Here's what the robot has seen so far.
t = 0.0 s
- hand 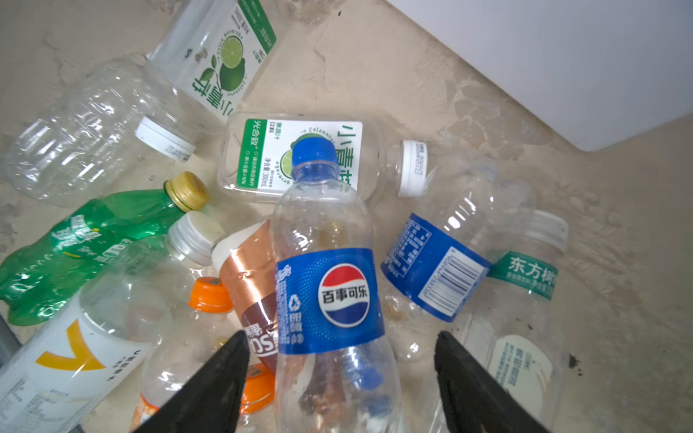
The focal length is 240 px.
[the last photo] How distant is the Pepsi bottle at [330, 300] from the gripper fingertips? 2.1 centimetres
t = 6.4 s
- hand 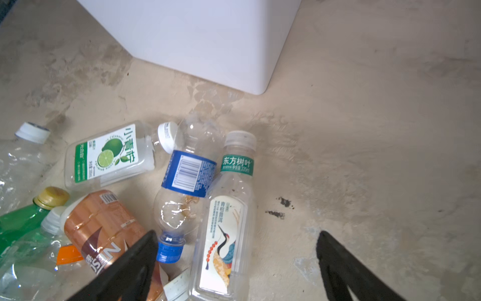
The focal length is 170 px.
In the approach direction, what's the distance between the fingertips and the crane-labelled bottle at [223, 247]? 4.1 centimetres
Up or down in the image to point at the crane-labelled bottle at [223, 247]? Down
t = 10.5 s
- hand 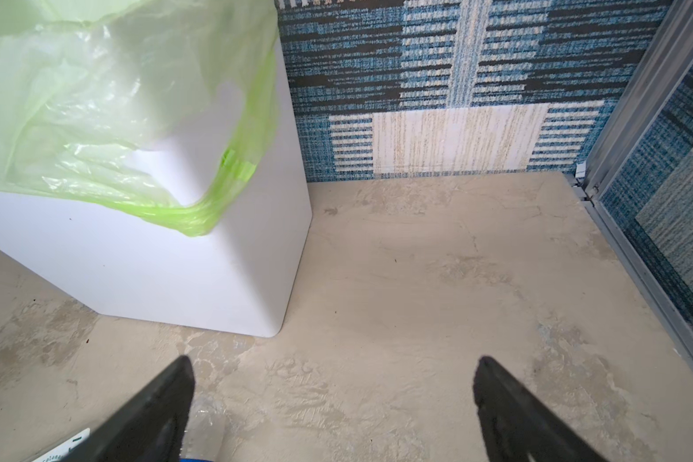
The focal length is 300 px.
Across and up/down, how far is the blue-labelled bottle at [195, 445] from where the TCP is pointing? Left 13.6 centimetres, down 23.8 centimetres
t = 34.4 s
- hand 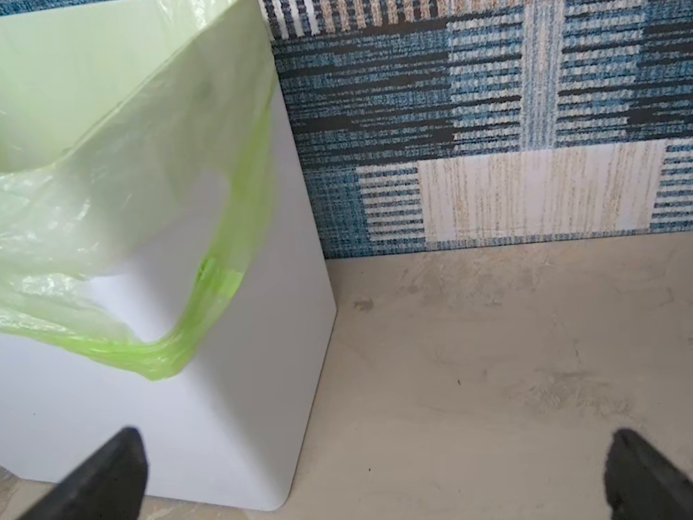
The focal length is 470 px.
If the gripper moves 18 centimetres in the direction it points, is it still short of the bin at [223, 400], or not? Nope
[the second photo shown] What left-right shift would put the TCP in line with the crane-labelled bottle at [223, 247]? Left 1.2 centimetres
